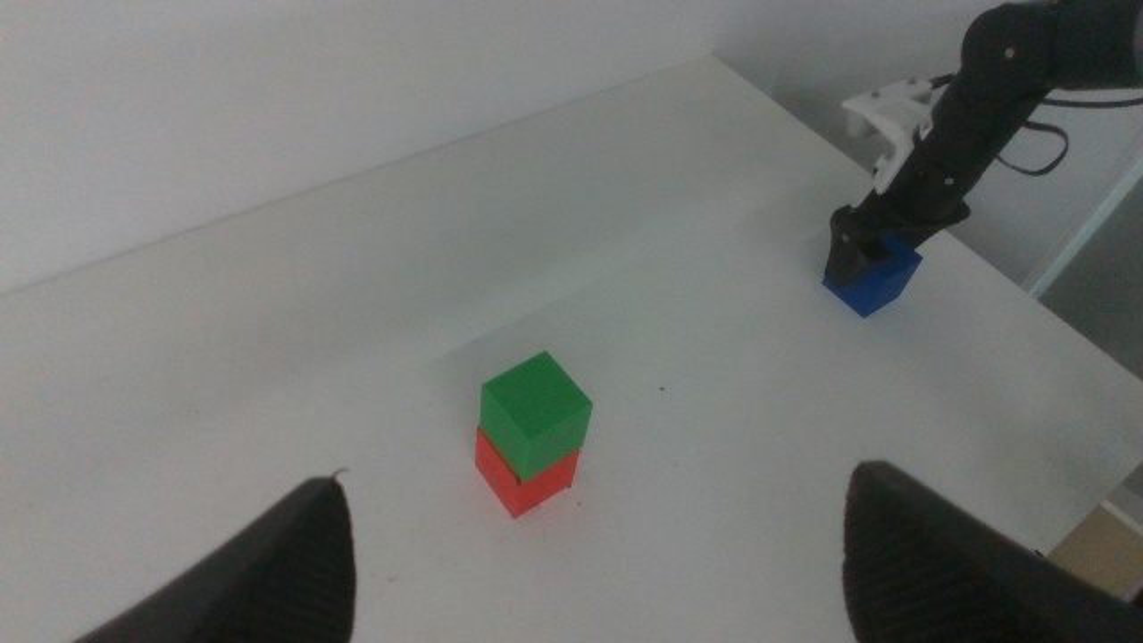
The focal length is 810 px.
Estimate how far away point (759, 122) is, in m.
0.865
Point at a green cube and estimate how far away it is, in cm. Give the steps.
Pixel: (533, 402)
Edge pixels: (492, 441), (578, 386)
Span in the image = sqrt((578 - 492)^2 + (441 - 386)^2) = 102 px
Physical span ≈ 6.6 cm
Depth = focal length * physical span / span in the image = 810 * 6.6 / 102 = 52.4 cm
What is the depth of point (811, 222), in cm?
77.3
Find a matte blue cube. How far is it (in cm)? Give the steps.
Pixel: (883, 283)
Edge pixels: (843, 301), (913, 249)
Span in the image = sqrt((913 - 843)^2 + (301 - 249)^2) = 87 px
Physical span ≈ 7.1 cm
Depth = focal length * physical span / span in the image = 810 * 7.1 / 87 = 66.1 cm
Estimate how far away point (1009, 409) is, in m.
0.651
